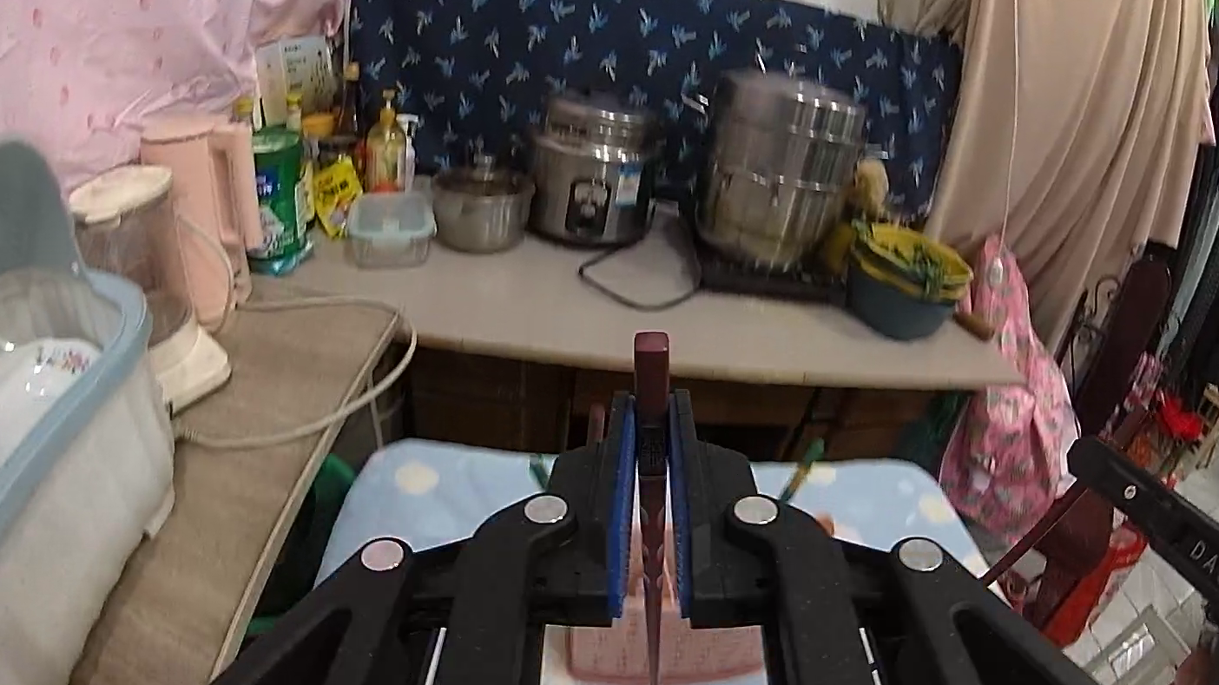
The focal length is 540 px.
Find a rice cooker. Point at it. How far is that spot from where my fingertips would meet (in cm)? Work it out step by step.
Where the fingertips would meet: pixel (650, 405), depth ≈ 13.1 cm
Rice cooker: pixel (593, 180), depth ≈ 91.2 cm
Ahead = object depth - fingertip depth = 91.2 - 13.1 = 78.1 cm
Right of the fingertips ≈ -10.0 cm
Down from the fingertips ≈ -18.3 cm
Total distance = √(ahead² + right² + down²) = √(78.1² + (-10.0)² + (-18.3)²) = 80.8 cm
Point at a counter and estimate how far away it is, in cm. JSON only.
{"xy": [779, 329], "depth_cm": 84.3}
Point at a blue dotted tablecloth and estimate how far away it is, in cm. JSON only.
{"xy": [441, 476], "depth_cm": 49.8}
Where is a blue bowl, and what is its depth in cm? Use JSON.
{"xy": [898, 300], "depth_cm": 83.3}
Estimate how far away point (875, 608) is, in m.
0.063
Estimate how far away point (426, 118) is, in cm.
114.8
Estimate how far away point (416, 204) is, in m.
0.869
